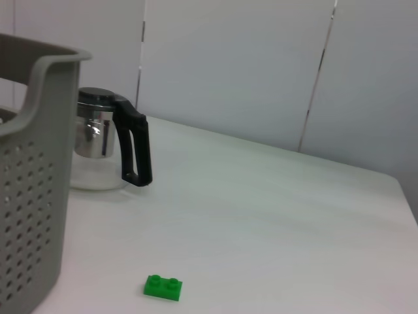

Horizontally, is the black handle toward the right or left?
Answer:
left
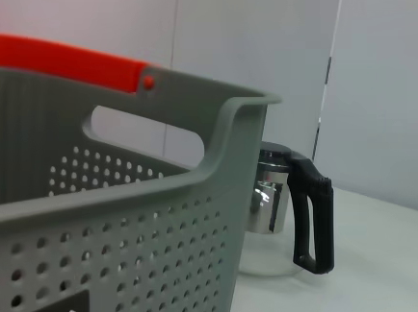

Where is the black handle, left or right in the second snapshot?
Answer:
right
